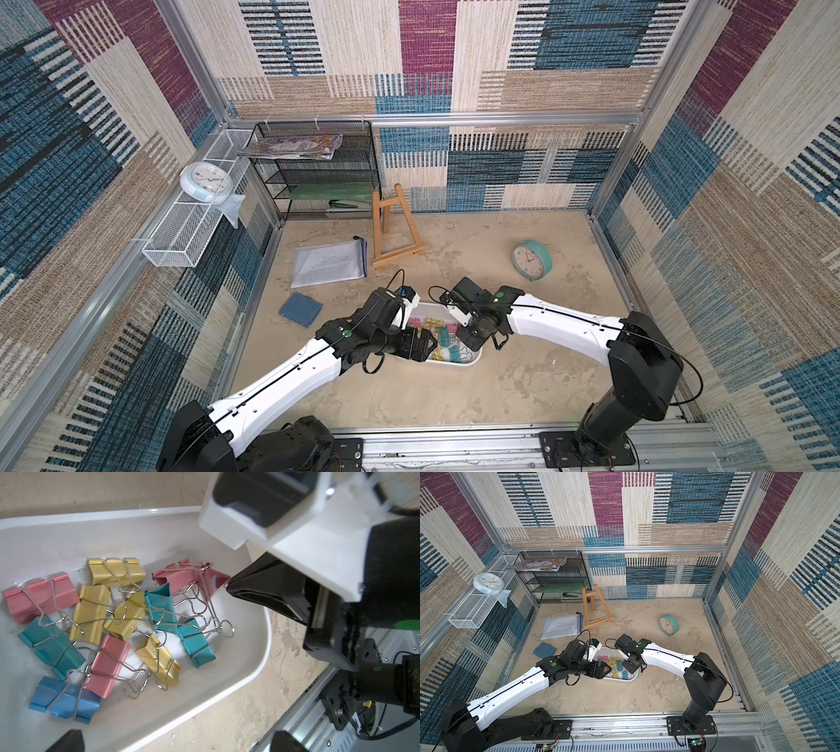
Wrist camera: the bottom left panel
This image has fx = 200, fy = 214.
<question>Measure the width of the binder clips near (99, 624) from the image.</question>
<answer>That'd be about 2.8 cm.</answer>
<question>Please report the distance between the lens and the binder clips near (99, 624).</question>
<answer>Its depth is about 18.6 cm.</answer>
